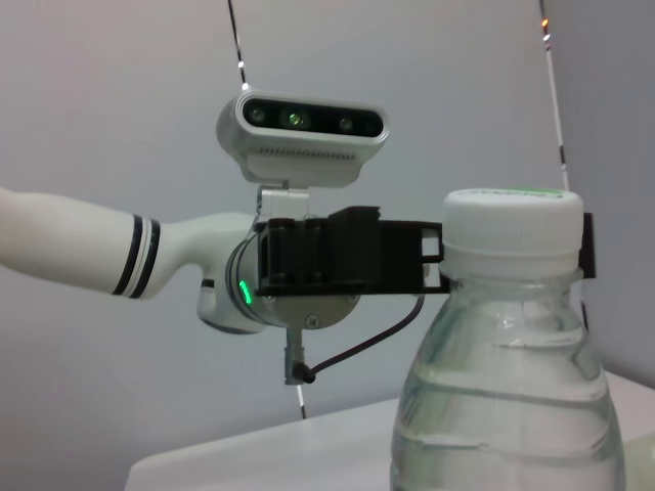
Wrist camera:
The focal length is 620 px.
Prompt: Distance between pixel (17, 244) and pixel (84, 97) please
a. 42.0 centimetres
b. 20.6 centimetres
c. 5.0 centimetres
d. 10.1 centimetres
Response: a

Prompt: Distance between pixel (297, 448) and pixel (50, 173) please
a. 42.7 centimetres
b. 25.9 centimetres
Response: a

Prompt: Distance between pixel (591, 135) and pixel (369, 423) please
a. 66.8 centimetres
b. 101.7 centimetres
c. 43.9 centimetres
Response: c

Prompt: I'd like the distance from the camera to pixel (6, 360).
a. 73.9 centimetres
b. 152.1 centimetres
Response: a

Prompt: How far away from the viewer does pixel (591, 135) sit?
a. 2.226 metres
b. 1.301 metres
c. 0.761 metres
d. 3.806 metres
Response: c

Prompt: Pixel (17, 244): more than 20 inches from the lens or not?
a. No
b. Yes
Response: a

